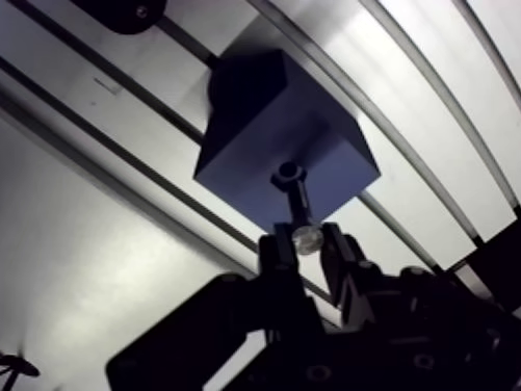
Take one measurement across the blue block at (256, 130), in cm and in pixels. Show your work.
Physical span ≈ 11.1 cm
Opposite edges: (209, 83), (335, 209)
Span in the image = √((335 − 209)² + (209 − 83)²) = 178 px
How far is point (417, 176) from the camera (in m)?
0.29
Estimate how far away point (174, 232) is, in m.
0.33
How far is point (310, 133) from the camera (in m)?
0.20
